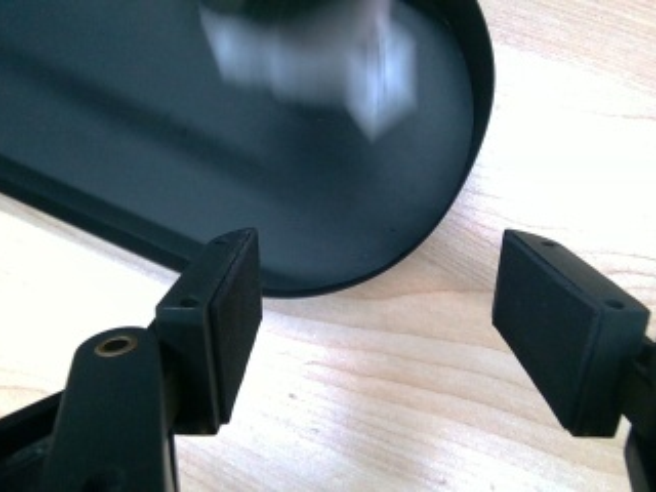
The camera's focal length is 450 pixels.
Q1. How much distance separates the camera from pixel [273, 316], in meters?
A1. Looks like 0.189 meters.

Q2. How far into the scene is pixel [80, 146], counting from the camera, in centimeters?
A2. Maybe 20.4 centimeters.

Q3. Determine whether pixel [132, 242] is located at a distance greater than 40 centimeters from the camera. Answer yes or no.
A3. no

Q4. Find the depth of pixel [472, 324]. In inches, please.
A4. 7.0 inches.

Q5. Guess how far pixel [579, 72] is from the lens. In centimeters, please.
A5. Somewhere near 17.8 centimeters.

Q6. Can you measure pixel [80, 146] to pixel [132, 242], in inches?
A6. Best guess: 2.0 inches.

